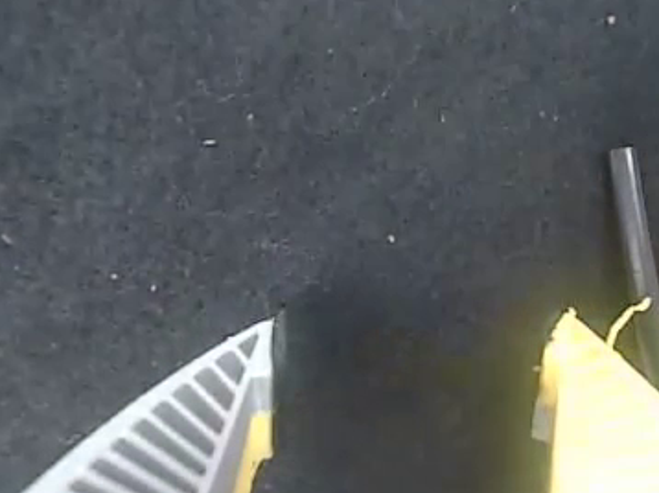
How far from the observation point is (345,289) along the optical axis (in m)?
0.14

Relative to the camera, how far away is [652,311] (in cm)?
14.2

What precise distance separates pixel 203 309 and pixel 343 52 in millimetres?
47

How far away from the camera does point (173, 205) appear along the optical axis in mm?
132

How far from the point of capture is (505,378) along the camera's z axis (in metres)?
0.14

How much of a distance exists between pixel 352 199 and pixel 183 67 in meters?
0.03

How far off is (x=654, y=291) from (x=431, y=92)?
5.2 centimetres

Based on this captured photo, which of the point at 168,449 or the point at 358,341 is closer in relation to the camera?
the point at 168,449

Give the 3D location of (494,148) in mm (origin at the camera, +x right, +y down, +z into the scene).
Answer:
(27, -16, 134)

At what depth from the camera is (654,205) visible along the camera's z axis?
0.14 m

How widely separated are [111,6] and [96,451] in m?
0.07

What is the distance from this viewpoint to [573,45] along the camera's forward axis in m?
0.13

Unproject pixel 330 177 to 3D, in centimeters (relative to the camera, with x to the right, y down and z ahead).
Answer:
(0.0, -1.1, 13.2)

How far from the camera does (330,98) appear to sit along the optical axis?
0.13 metres

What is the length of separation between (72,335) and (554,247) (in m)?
0.08

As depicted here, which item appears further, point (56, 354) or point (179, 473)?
point (56, 354)

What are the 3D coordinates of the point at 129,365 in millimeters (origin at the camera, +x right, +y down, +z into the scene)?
(-32, 19, 137)

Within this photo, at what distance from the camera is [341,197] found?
133 mm

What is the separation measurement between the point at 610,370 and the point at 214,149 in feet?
0.22

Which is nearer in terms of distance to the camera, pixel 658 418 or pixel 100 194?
pixel 658 418

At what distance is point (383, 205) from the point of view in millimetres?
134
